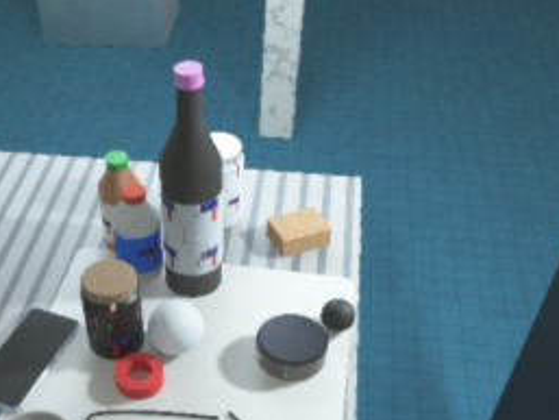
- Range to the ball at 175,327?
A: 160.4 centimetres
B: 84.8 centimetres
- B
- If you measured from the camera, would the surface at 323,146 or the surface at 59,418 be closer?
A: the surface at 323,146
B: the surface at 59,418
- B
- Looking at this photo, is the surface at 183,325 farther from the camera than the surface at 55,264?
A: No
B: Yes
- A
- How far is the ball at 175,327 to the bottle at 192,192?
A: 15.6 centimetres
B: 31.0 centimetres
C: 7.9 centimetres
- A
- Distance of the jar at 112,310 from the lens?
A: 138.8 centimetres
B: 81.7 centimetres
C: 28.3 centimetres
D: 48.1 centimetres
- B
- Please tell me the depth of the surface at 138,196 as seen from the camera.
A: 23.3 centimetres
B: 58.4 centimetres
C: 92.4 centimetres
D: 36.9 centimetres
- C
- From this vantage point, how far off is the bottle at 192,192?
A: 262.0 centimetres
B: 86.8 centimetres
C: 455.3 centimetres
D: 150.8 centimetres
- B
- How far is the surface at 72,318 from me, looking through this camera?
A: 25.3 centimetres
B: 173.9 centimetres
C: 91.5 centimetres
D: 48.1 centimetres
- C
